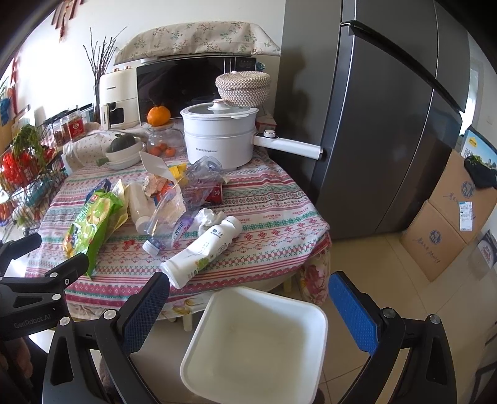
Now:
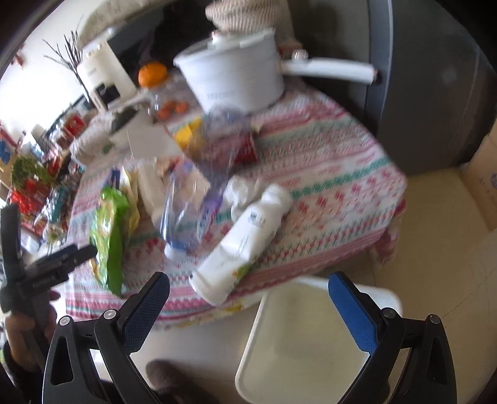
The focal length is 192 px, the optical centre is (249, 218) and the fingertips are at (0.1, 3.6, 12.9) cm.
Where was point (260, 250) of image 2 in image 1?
[216, 253]
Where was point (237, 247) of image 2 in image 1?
[200, 248]
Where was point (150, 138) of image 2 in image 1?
[153, 161]
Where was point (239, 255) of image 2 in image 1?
[201, 253]
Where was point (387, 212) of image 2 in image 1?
[310, 244]
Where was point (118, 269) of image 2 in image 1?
[94, 256]
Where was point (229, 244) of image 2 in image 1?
[194, 247]
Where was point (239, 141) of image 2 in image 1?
[212, 185]
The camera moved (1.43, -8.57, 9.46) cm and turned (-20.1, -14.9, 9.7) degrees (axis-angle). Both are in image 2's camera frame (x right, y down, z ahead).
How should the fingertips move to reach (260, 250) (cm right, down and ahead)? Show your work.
Match in image 1: (216, 253)
Lens distortion: small
Without the rotation = (216, 253) rotated by (20.1, 14.9, -9.7) degrees = (267, 186)
Parallax in y = 186 - 250 = -64 px
Pixels from centre = 186 - 218 = -32 px
Depth = (focal length · move down - pixels from centre · move ahead) / parallax = (192 · (-8.57) - (-32) · 9.46) / (-64) = (-1645.44 - (-302.72)) / (-64) = -1342.72 / (-64) = 21.0 cm
Right of the camera = (x - centre x) · depth / focal length = (260 - 249) · 21.0 / 192 = 1.2 cm
Down from the camera = (y - centre y) · depth / focal length = (250 - 218) · 21.0 / 192 = 3.5 cm
From the fingertips = (right, down, depth) - fingertips = (1.2, 3.5, 21.0) - (0.1, 3.6, 12.9) = (1.1, -0.1, 8.1) cm
Between the fingers? no
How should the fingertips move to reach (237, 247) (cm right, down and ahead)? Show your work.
Match in image 1: (200, 248)
Lens distortion: small
Without the rotation = (200, 248) rotated by (20.1, 14.9, -9.7) degrees = (251, 183)
Parallax in y = 183 - 247 = -64 px
Pixels from centre = 183 - 218 = -35 px
Depth = (focal length · move down - pixels from centre · move ahead) / parallax = (192 · (-8.57) - (-35) · 9.46) / (-64) = (-1645.44 - (-331.1)) / (-64) = -1314.34 / (-64) = 20.5 cm
Right of the camera = (x - centre x) · depth / focal length = (237 - 249) · 20.5 / 192 = -1.3 cm
Down from the camera = (y - centre y) · depth / focal length = (247 - 218) · 20.5 / 192 = 3.1 cm
From the fingertips = (right, down, depth) - fingertips = (-1.3, 3.1, 20.5) - (0.1, 3.6, 12.9) = (-1.4, -0.5, 7.6) cm
Between the fingers? no
